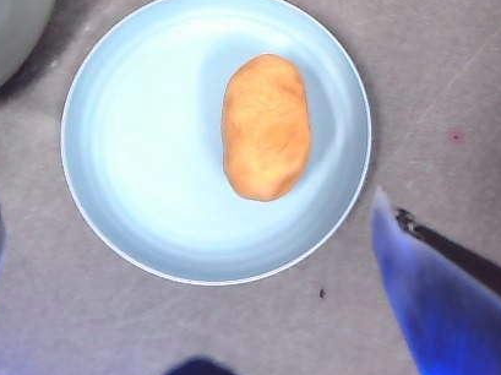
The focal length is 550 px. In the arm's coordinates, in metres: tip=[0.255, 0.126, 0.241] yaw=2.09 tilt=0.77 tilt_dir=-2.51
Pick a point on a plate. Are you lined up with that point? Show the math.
Plate: pixel (143, 137)
Where the gripper would land if lowered vertically: (226, 291)
Gap right in the picture: about -0.055 m
Gap up in the picture: about 0.101 m
Picture right, in the arm's axes = (cos(yaw), sin(yaw)) = (cos(2.09), sin(2.09)) = (-0.496, 0.868)
Picture up, in the arm's axes = (-sin(yaw), cos(yaw)) = (-0.868, -0.496)
Move = gap right * picture right + gap up * picture up = -0.055 * (-0.496, 0.868) + 0.101 * (-0.868, -0.496) = (-0.060, -0.098) m
Goal = tip + move = (0.255, 0.126) + (-0.060, -0.098) = (0.195, 0.028) m
Length of the move = sqrt((-0.060)^2 + (-0.098)^2) = 0.115 m
Lined up (within 0.02 m)? 0.115 >= 0.02, so no
